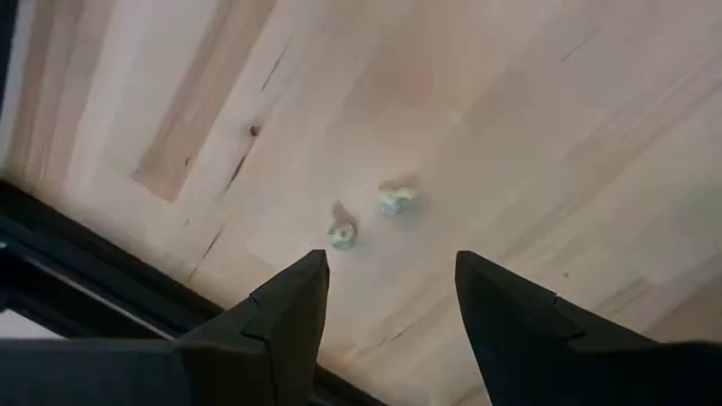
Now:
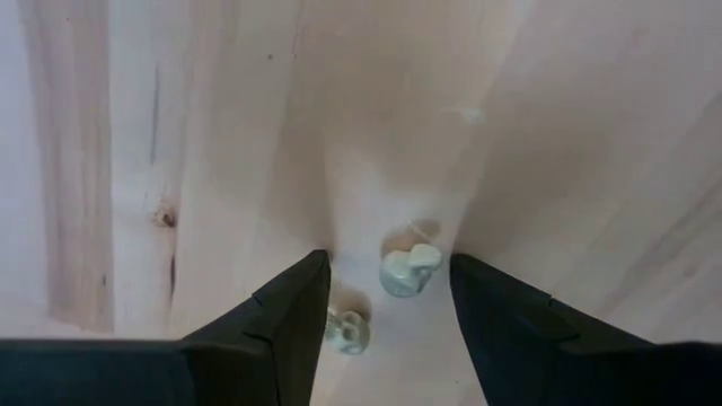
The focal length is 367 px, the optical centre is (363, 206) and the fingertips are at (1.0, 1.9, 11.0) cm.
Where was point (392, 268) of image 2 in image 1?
[383, 197]
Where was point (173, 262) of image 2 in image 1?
[243, 158]
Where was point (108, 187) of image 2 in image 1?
[224, 100]
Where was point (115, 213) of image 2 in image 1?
[219, 117]
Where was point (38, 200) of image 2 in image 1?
[171, 95]
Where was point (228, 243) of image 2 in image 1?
[286, 156]
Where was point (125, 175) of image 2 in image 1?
[240, 93]
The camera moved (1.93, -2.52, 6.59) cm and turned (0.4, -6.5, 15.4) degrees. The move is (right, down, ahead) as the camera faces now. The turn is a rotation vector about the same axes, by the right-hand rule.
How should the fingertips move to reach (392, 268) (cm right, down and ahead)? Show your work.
Match in image 1: (383, 197)
Lens distortion: small
With the camera's turn undone = (383, 197) rotated by (-0.4, 6.5, -15.4) degrees = (422, 189)
Disparity in y = 189 - 268 = -79 px
Pixels from centre = 189 - 206 = -17 px
Depth = (focal length × move down - pixels from centre × move ahead) / disparity = (367 × (-2.52) - (-17) × 6.59) / (-79) = (-924.84 - (-112.03)) / (-79) = -812.81 / (-79) = 10.3 cm
Right of the camera = (x - centre x) × depth / focal length = (392 - 363) × 10.3 / 367 = 0.8 cm
Down from the camera = (y - centre y) × depth / focal length = (268 - 206) × 10.3 / 367 = 1.7 cm
From the fingertips = (right, down, depth) - fingertips = (0.8, 1.7, 10.3) - (1.0, 1.9, 11.0) = (-0.2, -0.2, -0.7) cm
Between the fingers? yes
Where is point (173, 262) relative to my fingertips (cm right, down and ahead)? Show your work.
Match in image 1: (243, 158)
Lens distortion: small
With the camera's turn undone = (243, 158) rotated by (-0.4, 6.5, -15.4) degrees = (279, 189)
Disparity in x = 279 - 173 = 106 px
Pixels from centre = 279 - 363 = -84 px
Depth = (focal length × move right - pixels from centre × move ahead) / disparity = (367 × 1.93 - (-84) × 6.59) / 106 = (708.31 - (-553.56)) / 106 = 1261.87 / 106 = 11.9 cm
Right of the camera = (x - centre x) × depth / focal length = (173 - 363) × 11.9 / 367 = -6.2 cm
Down from the camera = (y - centre y) × depth / focal length = (262 - 206) × 11.9 / 367 = 1.8 cm
From the fingertips = (right, down, depth) - fingertips = (-6.2, 1.8, 11.9) - (1.0, 1.9, 11.0) = (-7.2, -0.1, 0.9) cm
Between the fingers? no
